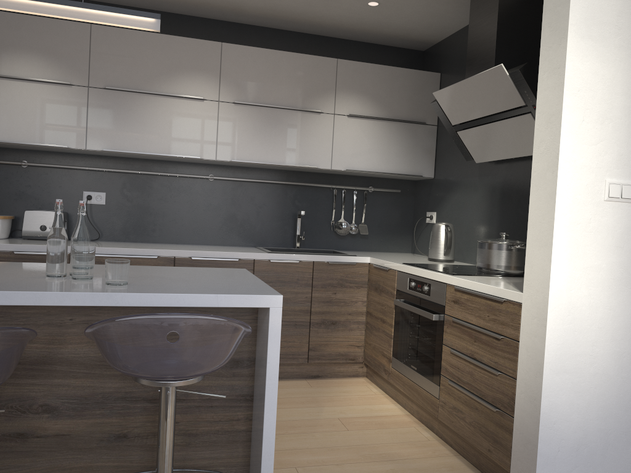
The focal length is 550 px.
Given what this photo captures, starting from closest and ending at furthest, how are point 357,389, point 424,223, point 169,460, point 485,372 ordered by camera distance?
1. point 169,460
2. point 485,372
3. point 357,389
4. point 424,223

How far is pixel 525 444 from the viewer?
2.12 metres

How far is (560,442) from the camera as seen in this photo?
6.81 ft

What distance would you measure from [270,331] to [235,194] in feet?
8.06

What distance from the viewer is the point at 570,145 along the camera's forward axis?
2022 millimetres

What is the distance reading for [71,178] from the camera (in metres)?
3.77

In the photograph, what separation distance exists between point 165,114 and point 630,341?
9.62 ft

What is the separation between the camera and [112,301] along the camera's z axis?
161 centimetres

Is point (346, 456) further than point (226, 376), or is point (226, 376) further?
point (346, 456)

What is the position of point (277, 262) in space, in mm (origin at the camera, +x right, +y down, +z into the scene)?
(-249, 172, 3583)

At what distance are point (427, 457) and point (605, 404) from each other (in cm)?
84

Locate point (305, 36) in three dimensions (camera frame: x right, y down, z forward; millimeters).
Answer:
(-78, -1529, 4166)

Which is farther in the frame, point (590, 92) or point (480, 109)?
point (480, 109)

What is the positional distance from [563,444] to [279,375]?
78.2 inches

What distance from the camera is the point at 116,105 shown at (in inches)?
139

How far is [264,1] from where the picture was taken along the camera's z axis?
359 centimetres

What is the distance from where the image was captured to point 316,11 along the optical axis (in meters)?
3.71

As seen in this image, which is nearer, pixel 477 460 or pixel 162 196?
pixel 477 460

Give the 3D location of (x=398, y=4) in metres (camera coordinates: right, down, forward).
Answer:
(0.53, -1.49, 3.52)

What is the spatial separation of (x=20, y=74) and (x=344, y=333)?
2635 millimetres

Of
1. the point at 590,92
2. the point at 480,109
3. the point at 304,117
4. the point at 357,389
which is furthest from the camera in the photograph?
the point at 304,117

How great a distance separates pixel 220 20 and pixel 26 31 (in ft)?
4.24

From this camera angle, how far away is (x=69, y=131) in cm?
346
